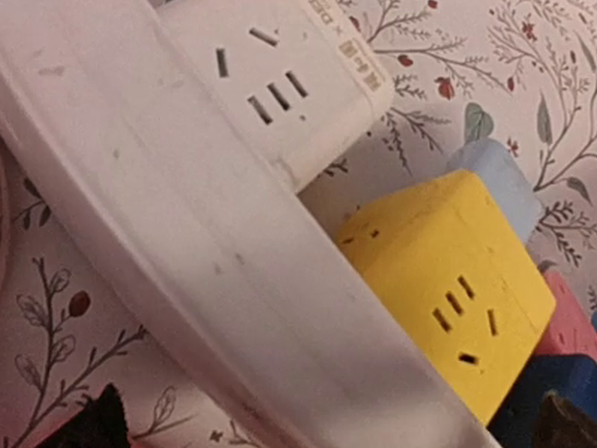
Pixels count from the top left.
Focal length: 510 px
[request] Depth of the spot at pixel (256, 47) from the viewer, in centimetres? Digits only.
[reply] 11.6
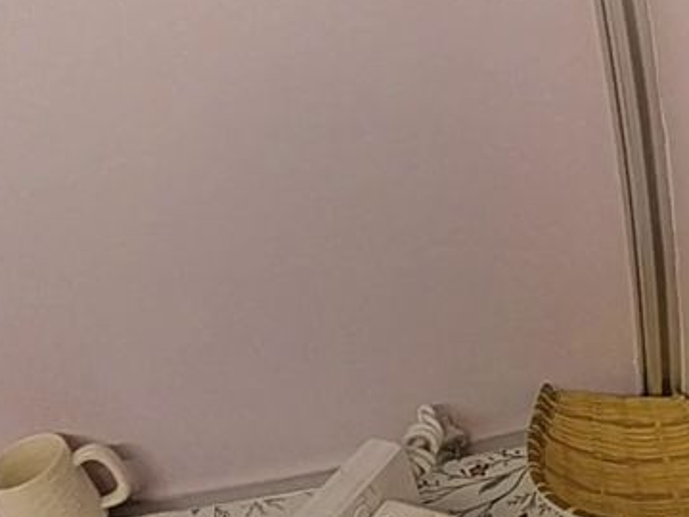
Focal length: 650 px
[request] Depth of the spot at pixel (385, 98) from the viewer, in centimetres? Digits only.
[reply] 46.9
